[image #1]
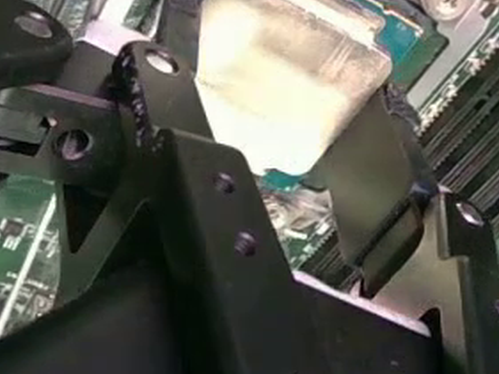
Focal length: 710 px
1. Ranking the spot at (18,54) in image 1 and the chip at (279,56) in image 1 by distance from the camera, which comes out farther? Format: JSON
{"value": "chip at (279,56) in image 1"}
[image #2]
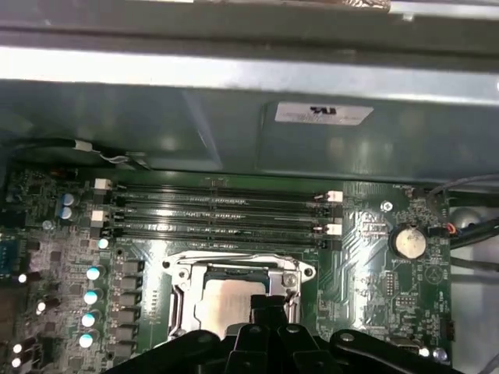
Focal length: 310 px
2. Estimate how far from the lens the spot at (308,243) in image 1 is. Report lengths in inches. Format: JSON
{"value_in": 7.7}
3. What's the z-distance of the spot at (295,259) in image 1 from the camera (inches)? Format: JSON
{"value_in": 7.9}
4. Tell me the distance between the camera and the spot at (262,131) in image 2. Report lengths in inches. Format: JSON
{"value_in": 4.9}
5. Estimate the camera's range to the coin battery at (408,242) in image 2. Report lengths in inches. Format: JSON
{"value_in": 7.9}
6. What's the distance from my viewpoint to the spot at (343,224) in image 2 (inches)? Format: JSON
{"value_in": 8.2}
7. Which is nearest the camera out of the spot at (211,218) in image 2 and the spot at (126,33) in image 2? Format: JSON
{"value": "spot at (126,33) in image 2"}
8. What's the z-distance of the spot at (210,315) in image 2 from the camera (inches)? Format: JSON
{"value_in": 7.6}
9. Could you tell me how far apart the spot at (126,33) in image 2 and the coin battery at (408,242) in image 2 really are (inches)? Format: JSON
{"value_in": 7.9}
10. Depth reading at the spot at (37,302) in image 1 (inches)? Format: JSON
{"value_in": 8.4}
